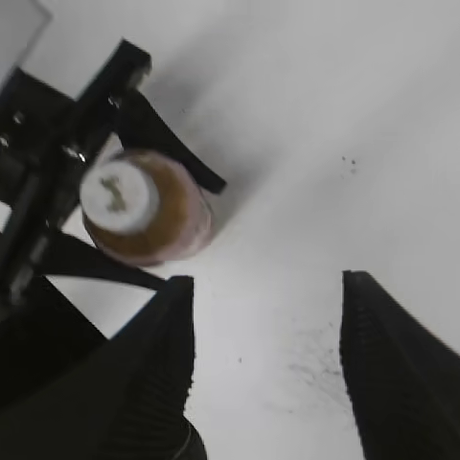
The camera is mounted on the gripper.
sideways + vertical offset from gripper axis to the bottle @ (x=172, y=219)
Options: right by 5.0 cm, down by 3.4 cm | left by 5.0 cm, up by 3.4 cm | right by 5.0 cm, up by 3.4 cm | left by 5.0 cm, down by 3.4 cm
left by 5.0 cm, down by 3.4 cm
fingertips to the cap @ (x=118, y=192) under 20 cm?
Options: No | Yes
Yes
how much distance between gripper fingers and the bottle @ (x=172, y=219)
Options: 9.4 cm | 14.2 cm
14.2 cm
